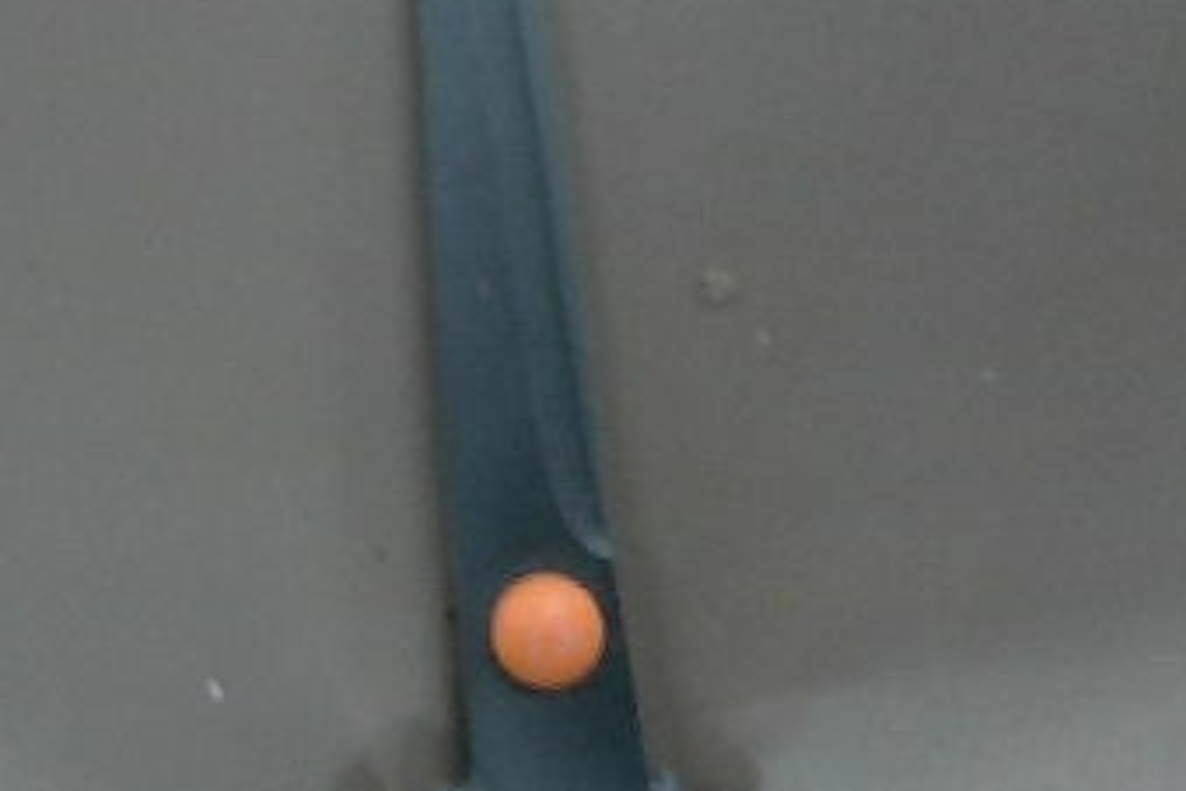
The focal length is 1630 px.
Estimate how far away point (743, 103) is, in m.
0.15
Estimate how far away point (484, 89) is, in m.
0.15
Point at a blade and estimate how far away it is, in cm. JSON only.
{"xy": [554, 757], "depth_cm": 14.5}
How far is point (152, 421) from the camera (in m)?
0.15
